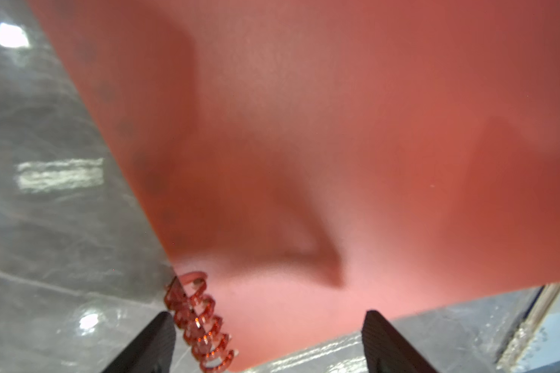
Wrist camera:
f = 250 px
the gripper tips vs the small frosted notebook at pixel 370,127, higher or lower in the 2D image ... lower
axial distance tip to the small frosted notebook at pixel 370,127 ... 1.0 inches
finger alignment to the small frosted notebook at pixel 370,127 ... 1.4 inches to the right, then 2.5 inches up
